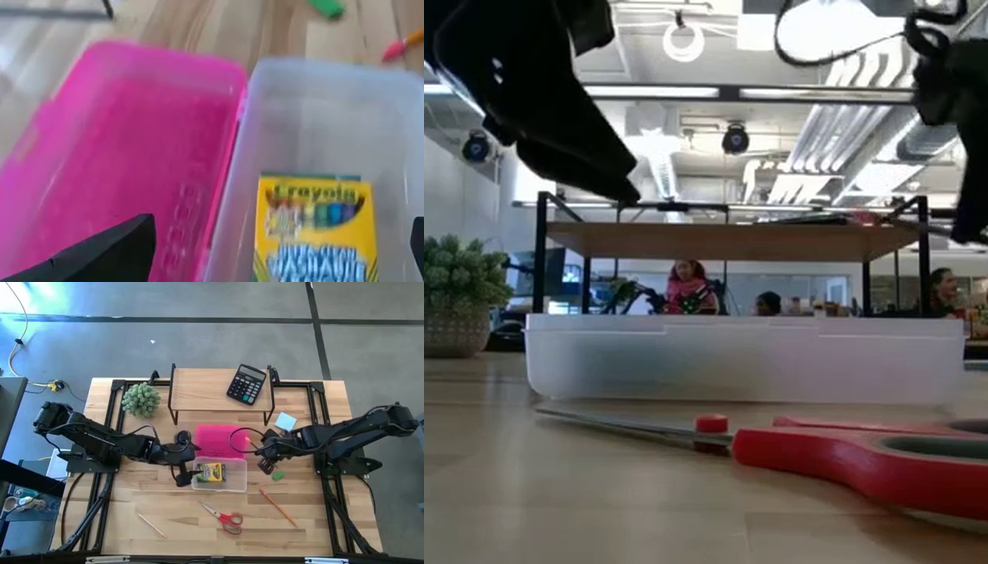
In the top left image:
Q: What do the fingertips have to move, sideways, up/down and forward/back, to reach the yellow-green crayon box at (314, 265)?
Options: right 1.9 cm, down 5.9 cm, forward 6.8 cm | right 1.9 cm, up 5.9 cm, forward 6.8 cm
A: right 1.9 cm, down 5.9 cm, forward 6.8 cm
